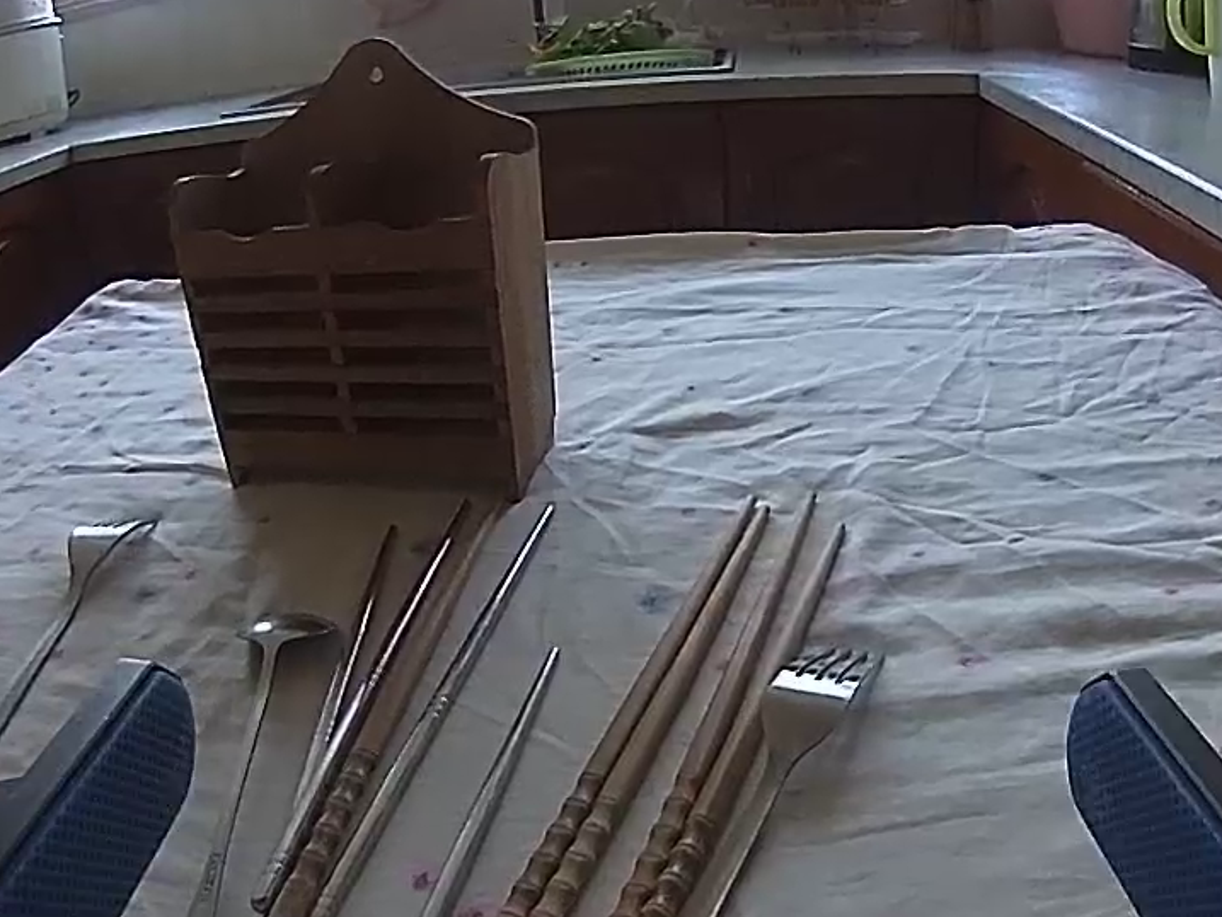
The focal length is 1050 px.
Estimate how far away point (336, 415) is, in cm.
42.8
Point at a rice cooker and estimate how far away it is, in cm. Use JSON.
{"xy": [2, 38], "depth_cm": 167.0}
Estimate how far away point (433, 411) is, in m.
0.418
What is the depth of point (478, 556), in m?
0.382
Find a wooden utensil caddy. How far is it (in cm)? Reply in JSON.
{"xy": [362, 276], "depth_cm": 40.2}
